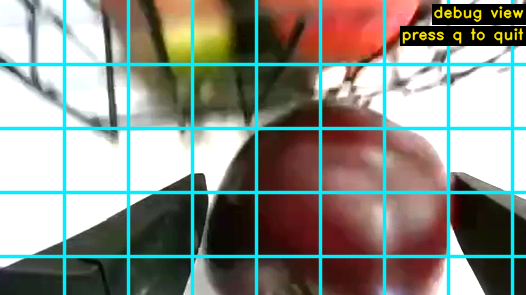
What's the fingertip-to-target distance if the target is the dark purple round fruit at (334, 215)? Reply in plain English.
The gap between the jaw tips and the dark purple round fruit at (334, 215) is about 2.4 cm.
